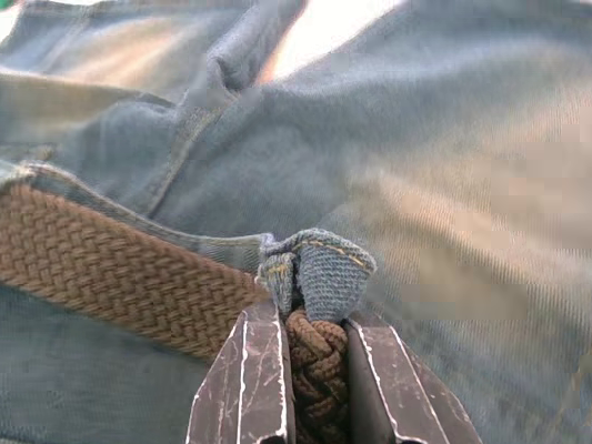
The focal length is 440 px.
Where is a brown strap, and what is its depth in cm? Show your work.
Pixel: (39, 243)
Opposite edges: (99, 318), (133, 229)
Apparent size = √((133 - 99)² + (318 - 229)²) = 95 px
Real size ≈ 2.5 cm
Distance = focal length × real size / apparent size = 440 × 2.5 / 95 = 11.6 cm
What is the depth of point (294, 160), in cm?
19.8
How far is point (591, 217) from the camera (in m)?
0.163
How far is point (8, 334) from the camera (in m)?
0.125
